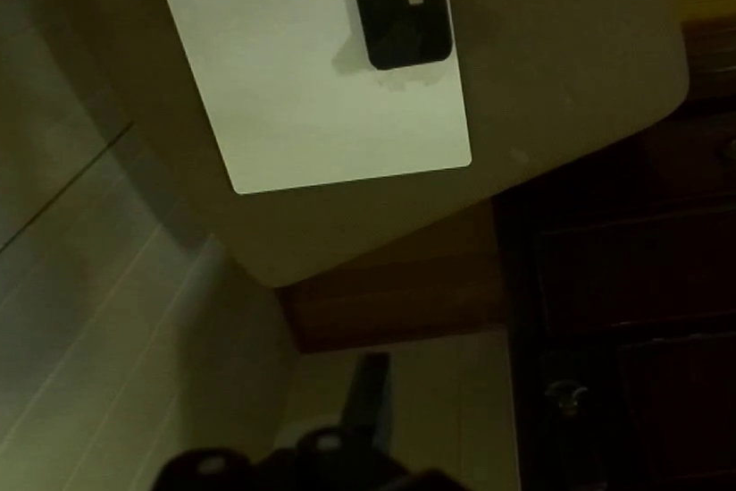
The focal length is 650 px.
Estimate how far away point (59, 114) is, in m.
0.659
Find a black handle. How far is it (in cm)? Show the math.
Location: (406, 29)
Edge pixels: (361, 18), (448, 6)
Size in pixels = √((448 − 361)² + (18 − 6)²) = 88 px
True size ≈ 6.0 cm
Depth = focal length × true size ÷ size in pixels = 650 × 6.0 ÷ 88 = 44.3 cm
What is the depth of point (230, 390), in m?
0.961
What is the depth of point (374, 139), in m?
0.515
